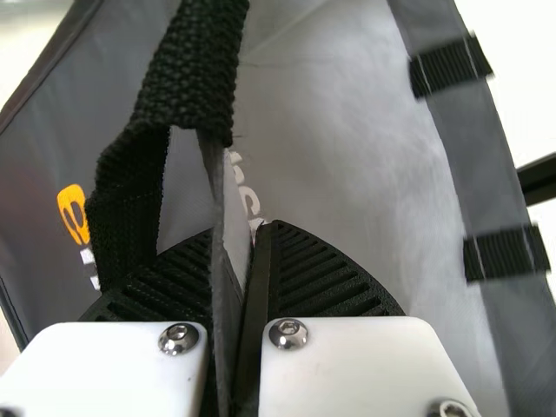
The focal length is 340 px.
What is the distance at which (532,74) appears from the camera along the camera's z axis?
0.318m

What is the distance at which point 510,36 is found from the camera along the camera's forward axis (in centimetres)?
31.7

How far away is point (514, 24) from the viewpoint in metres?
0.311

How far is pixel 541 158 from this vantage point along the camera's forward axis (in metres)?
0.340

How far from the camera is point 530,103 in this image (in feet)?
1.077

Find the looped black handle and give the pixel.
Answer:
[131, 195]

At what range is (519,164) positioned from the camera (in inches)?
14.12

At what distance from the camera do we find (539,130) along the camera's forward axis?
13.08 inches

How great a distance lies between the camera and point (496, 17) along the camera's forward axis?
1.048 feet
